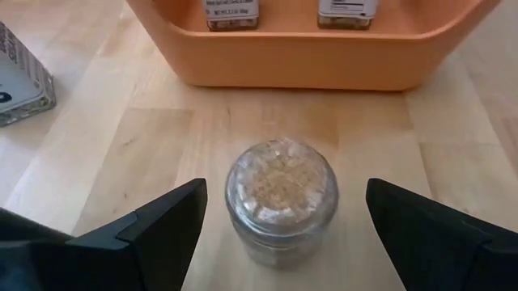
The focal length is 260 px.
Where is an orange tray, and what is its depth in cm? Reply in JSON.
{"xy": [290, 55], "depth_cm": 14.6}
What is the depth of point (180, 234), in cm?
8.0
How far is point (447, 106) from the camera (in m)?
0.166
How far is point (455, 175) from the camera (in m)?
0.142
